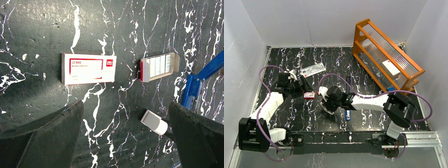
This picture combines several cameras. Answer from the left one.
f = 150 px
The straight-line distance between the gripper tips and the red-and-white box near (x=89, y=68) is seven centimetres.
